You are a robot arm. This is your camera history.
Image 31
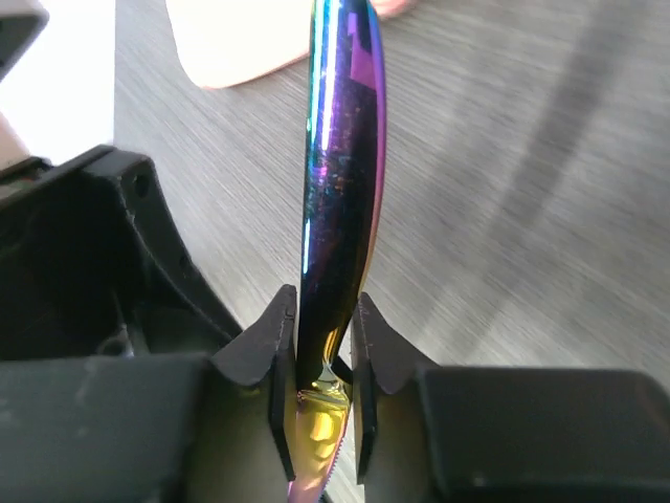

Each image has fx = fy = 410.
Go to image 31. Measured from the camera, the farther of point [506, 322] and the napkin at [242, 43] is the napkin at [242, 43].
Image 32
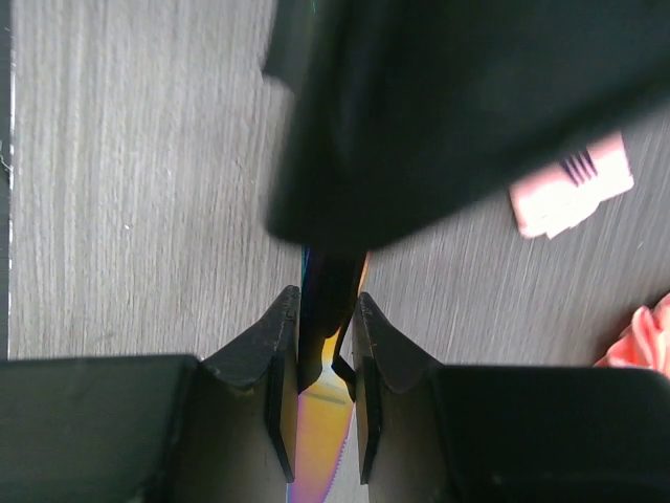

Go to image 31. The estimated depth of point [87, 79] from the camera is 0.579 m.
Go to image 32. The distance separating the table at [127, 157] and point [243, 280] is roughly 0.096 m.
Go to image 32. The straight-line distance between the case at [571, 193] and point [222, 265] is 0.238 m.
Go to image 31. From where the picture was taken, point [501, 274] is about 0.160 m away.
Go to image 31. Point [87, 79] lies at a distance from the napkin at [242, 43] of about 0.425 m.
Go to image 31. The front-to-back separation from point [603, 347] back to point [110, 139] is 0.515 m.
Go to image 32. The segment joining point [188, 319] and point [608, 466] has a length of 0.252 m.
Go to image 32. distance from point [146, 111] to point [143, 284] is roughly 0.099 m
